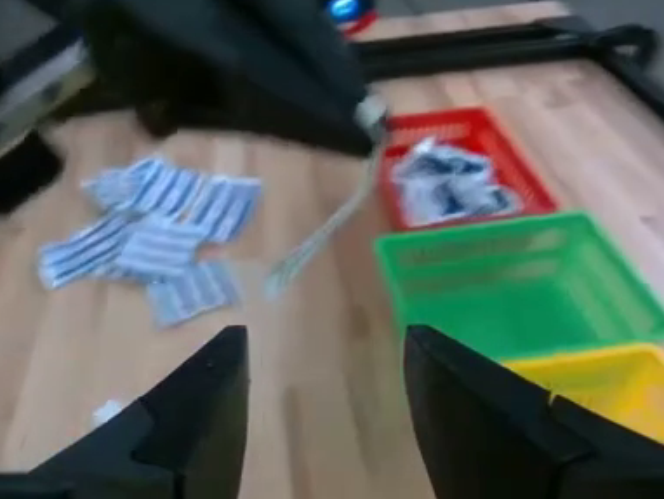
Work out whether, in its camera frame, the gripper shifts up or down to point straight at the yellow bin at pixel x=623, y=381. Answer: down
What is the fingertip distance to the red plastic bin at pixel x=464, y=126 (centimeters)? Number only. Answer: 44.6
how far forward along the gripper's pointing direction is the yellow bin at pixel x=623, y=381 relative to the finger tips
In centimeters, please. Number only. Answer: 17.5
Which way should I jog the tool to line it up with the yellow bin at pixel x=623, y=381, left or right? Answer: right
